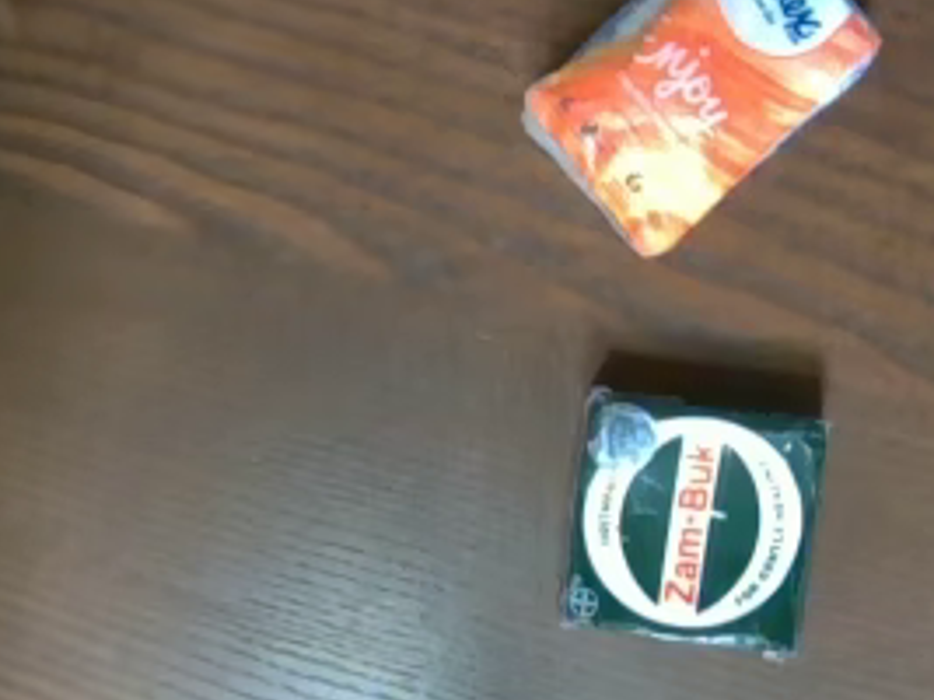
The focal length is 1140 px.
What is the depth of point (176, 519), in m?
0.347
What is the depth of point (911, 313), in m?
0.302
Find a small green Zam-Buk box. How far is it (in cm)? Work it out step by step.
Location: (701, 481)
Opposite edges: (573, 506), (809, 540)
Span in pixels = sqrt((809 - 573)^2 + (540 - 506)^2) = 238 px
Physical span ≈ 6.1 cm
Distance = focal length * physical span / span in pixels = 1140 * 6.1 / 238 = 29.2 cm
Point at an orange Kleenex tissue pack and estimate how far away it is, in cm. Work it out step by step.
Location: (732, 47)
Opposite edges: (630, 5), (772, 150)
Span in pixels = sqrt((772 - 630)^2 + (150 - 5)^2) = 203 px
Physical span ≈ 5.0 cm
Distance = focal length * physical span / span in pixels = 1140 * 5.0 / 203 = 28.1 cm
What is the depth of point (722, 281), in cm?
30.9
